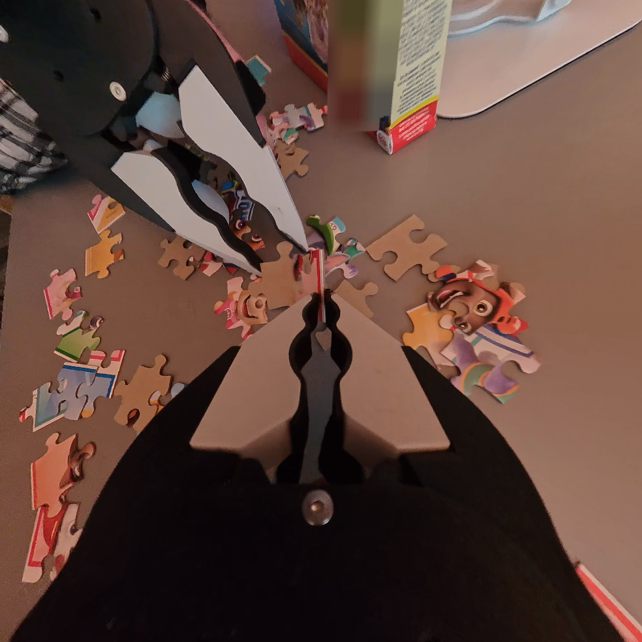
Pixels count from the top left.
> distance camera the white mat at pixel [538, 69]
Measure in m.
0.196m.
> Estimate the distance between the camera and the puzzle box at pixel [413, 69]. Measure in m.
0.162m.
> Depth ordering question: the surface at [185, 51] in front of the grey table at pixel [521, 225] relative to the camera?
Yes.
